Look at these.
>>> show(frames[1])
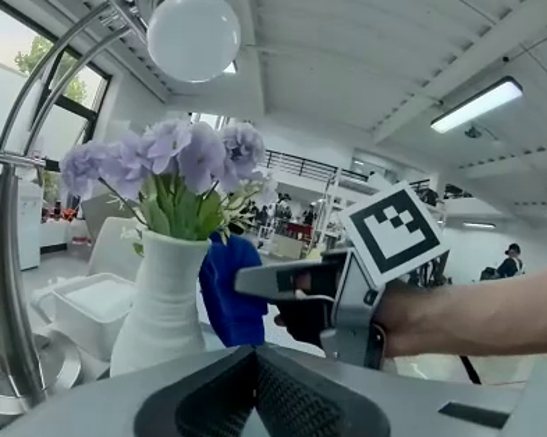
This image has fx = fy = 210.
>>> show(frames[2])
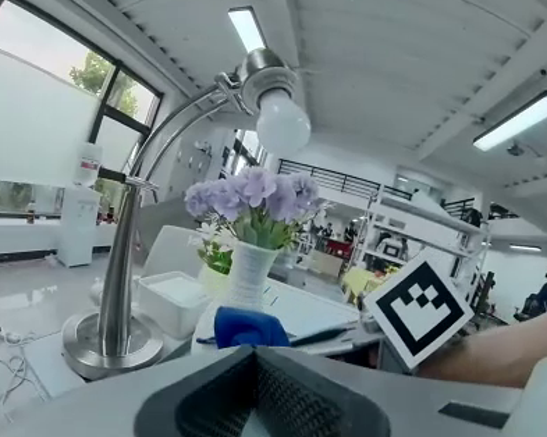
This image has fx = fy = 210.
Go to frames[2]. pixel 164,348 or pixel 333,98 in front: pixel 164,348
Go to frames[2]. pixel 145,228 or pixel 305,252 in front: pixel 145,228
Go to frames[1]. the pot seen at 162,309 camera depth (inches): 6
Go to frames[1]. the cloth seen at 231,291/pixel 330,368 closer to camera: pixel 330,368
